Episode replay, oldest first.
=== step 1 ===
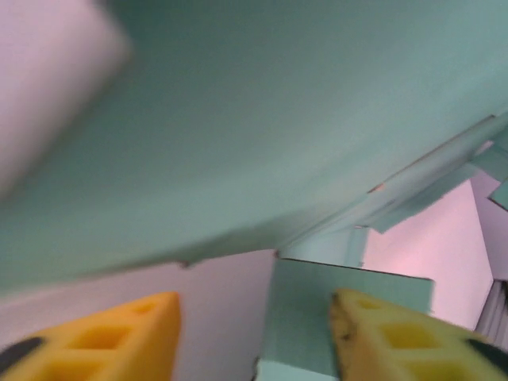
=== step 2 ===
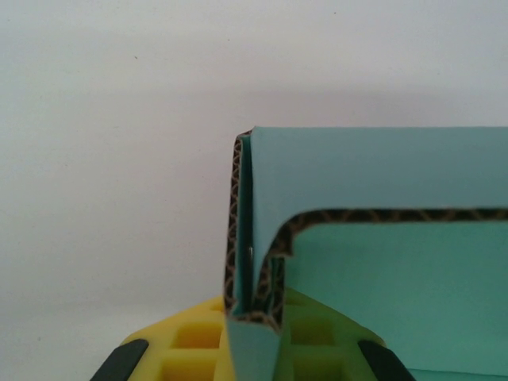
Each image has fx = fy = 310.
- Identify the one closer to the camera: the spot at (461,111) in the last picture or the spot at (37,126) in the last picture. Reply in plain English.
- The spot at (37,126) in the last picture, I think.
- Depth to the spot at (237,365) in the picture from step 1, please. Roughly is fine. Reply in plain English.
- Around 0.17 m.
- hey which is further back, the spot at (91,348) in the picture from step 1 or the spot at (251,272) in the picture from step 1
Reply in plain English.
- My answer is the spot at (251,272) in the picture from step 1.
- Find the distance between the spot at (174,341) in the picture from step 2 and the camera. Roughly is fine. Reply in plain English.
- It's roughly 0.07 m from the lens.
